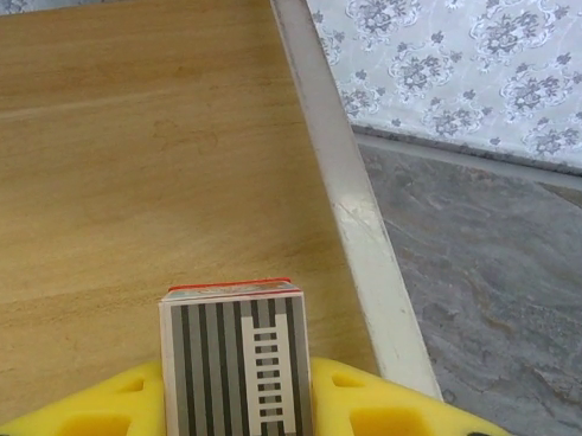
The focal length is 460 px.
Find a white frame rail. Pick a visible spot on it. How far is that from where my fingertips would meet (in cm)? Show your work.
Where the fingertips would meet: pixel (239, 384), depth ≈ 9.3 cm
White frame rail: pixel (327, 149), depth ≈ 12.7 cm
Forward = object depth − fingertip depth = 12.7 − 9.3 = 3.4 cm
Right of the fingertips ≈ 2.5 cm
Down from the fingertips ≈ -5.2 cm
Distance = √(forward² + right² + down²) = √(3.4² + 2.5² + (-5.2)²) = 6.7 cm
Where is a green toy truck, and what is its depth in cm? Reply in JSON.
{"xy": [234, 386], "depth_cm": 7.5}
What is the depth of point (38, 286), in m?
0.135
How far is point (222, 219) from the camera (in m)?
0.145
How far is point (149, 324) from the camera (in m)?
0.130
